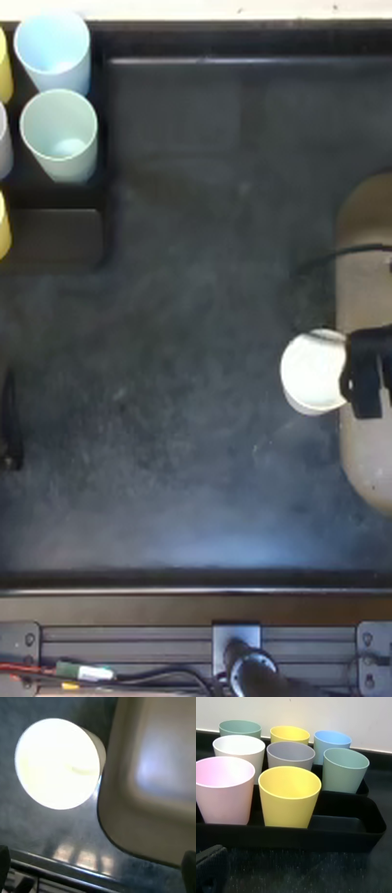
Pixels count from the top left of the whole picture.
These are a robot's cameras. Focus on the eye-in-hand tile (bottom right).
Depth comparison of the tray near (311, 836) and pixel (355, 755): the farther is pixel (355, 755).
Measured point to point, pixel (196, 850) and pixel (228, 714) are 0.285 metres apart.
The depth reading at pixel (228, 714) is 0.447 metres.
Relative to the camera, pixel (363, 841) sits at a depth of 0.274 metres.
